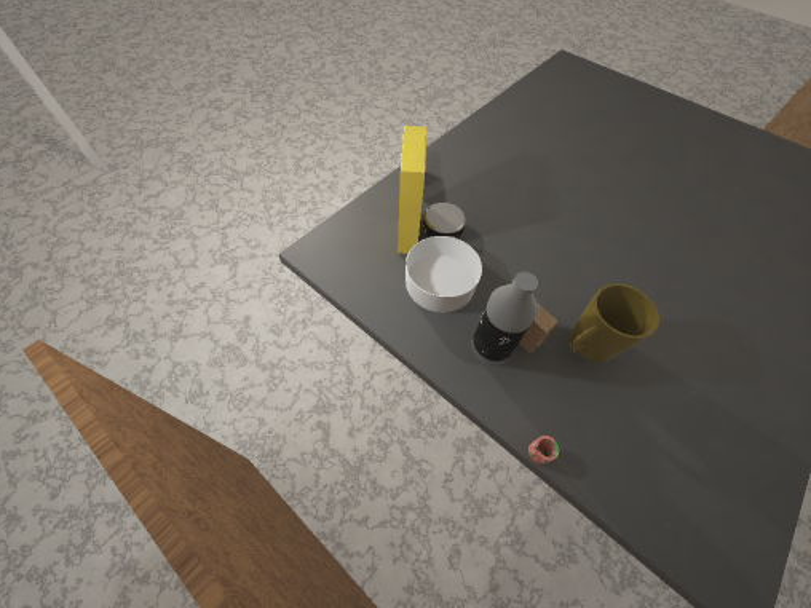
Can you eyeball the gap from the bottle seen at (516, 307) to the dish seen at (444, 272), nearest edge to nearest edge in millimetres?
52
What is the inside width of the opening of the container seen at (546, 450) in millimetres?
25
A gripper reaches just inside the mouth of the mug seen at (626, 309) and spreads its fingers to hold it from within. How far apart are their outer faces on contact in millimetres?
88
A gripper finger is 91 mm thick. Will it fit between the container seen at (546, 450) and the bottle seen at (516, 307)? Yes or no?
yes
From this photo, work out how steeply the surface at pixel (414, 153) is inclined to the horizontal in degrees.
0
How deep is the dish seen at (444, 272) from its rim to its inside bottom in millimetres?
52
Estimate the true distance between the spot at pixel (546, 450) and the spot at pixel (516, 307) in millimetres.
231
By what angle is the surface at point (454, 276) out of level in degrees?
0
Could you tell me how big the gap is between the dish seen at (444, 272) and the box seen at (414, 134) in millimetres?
12
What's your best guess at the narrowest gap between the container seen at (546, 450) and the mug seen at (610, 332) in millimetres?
144
